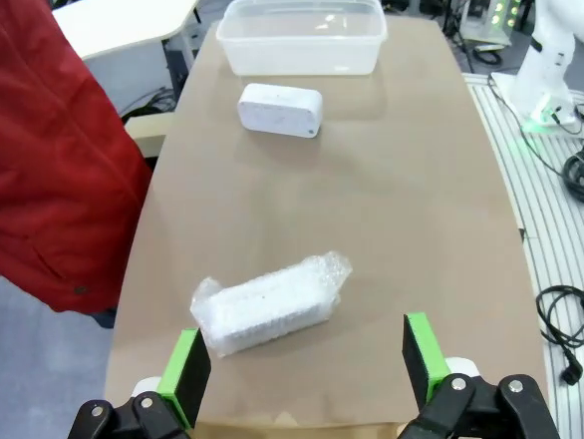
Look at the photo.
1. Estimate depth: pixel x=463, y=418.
roughly 8.3 centimetres
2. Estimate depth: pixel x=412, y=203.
roughly 52.8 centimetres
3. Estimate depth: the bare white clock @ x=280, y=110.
roughly 56.7 centimetres
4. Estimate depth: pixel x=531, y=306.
roughly 42.6 centimetres
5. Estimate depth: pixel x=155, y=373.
roughly 41.9 centimetres
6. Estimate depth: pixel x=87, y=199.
roughly 48.7 centimetres
